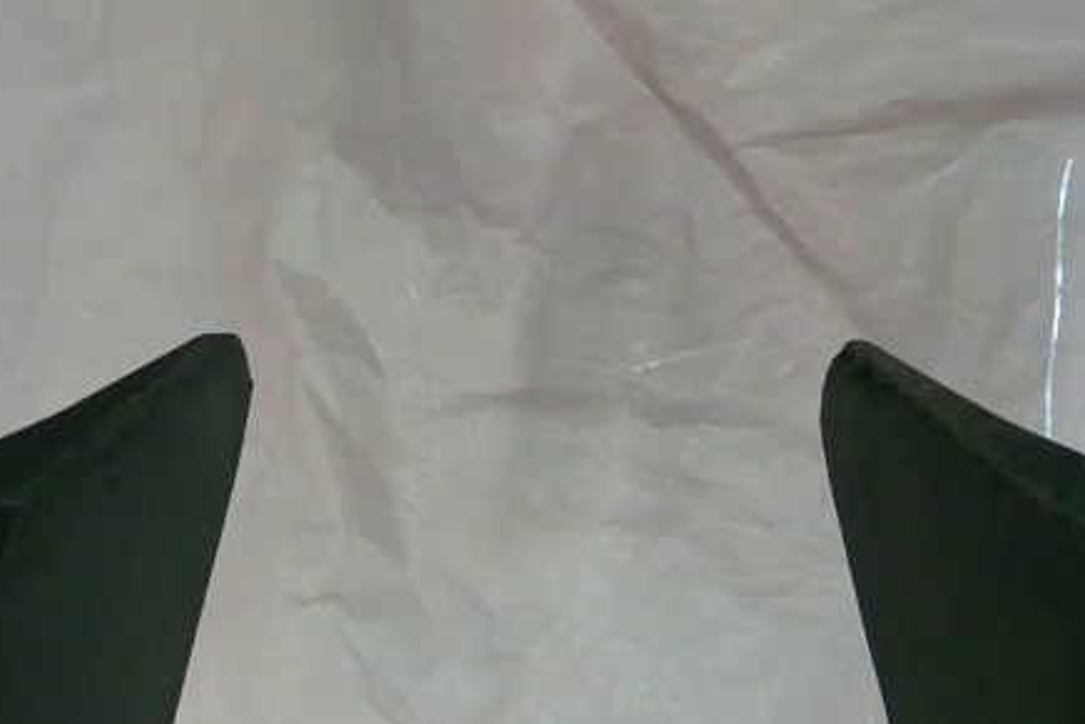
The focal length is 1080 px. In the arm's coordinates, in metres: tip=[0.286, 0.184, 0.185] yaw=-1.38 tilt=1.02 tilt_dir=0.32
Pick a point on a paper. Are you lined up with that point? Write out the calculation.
Paper: at (578, 13)
Where the gripper would land, going straight down: (654, 368)
Gap right in the image ≈ -0.020 m
Gap up in the image ≈ 0.107 m
Image right, in the arm's axes = (cos(yaw), sin(yaw)) = (cos(-1.38), sin(-1.38)) = (0.190, -0.982)
Image up, in the arm's axes = (-sin(yaw), cos(yaw)) = (0.982, 0.190)
Move = gap right · image right + gap up · image up = -0.020 · (0.190, -0.982) + 0.107 · (0.982, 0.190) = (0.101, 0.040) m
Target = tip + move = (0.286, 0.184) + (0.101, 0.040) = (0.387, 0.224) m
Distance to move = √(0.101² + 0.040²) = 0.109 m
Lined up (within 0.02 m)? 0.109 ≥ 0.02, so no
